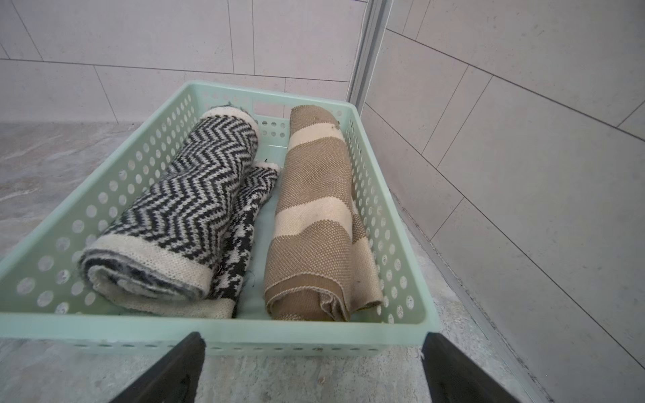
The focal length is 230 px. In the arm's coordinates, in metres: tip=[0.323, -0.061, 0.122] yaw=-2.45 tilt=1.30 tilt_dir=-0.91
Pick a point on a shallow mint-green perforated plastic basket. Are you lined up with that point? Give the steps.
Shallow mint-green perforated plastic basket: pixel (50, 307)
Going straight down, the gripper lands at: (298, 395)
Error right in the image ≈ -0.166 m
Error up in the image ≈ 0.028 m
Image right, in the arm's axes = (cos(yaw), sin(yaw)) = (cos(-2.45), sin(-2.45)) = (-0.770, -0.638)
Image up, in the arm's axes = (-sin(yaw), cos(yaw)) = (0.638, -0.770)
Move = error right · image right + error up · image up = -0.166 · (-0.770, -0.638) + 0.028 · (0.638, -0.770) = (0.146, 0.084) m
Goal = tip + move = (0.323, -0.061) + (0.146, 0.084) = (0.469, 0.023) m
Distance to move = √(0.146² + 0.084²) = 0.168 m
Lined up (within 0.02 m)? 0.168 ≥ 0.02, so no
